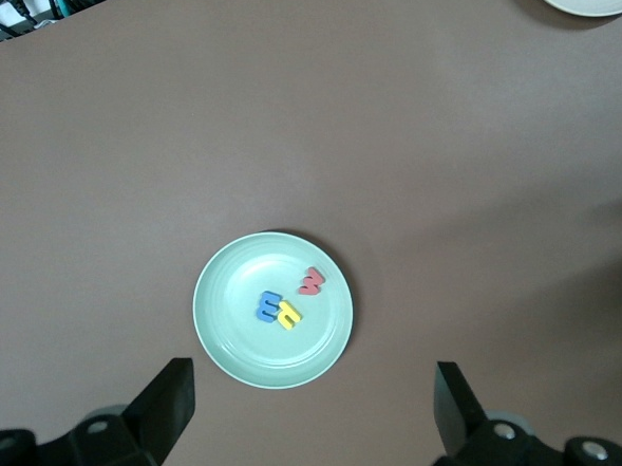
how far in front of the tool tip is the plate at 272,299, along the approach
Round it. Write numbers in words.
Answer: Thirty-five centimetres.
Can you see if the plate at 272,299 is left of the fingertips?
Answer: Yes.
